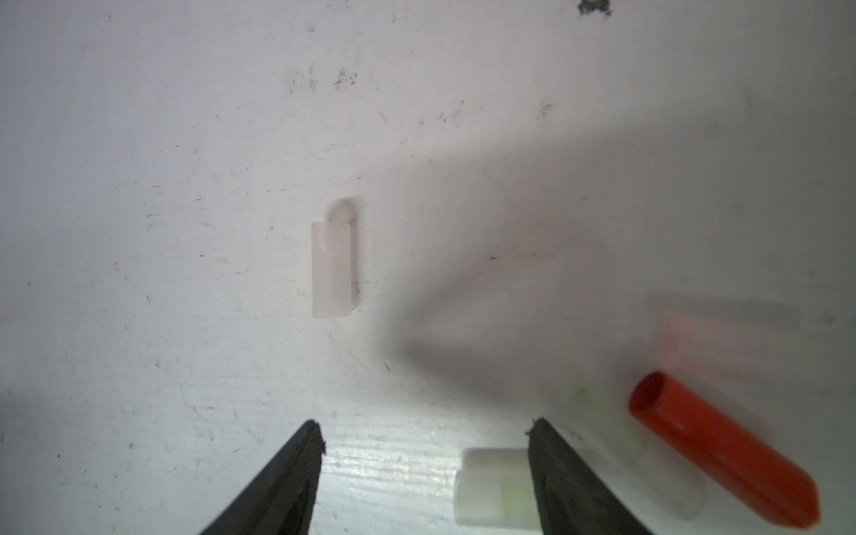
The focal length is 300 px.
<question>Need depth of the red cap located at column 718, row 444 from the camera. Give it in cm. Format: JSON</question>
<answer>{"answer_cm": 7.9}</answer>
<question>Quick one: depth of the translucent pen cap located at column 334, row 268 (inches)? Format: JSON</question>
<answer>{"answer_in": 5.0}</answer>
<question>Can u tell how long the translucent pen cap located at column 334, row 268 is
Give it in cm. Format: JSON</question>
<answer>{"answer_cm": 3.8}</answer>
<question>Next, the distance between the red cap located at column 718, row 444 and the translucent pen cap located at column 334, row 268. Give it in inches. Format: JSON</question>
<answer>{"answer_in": 5.2}</answer>
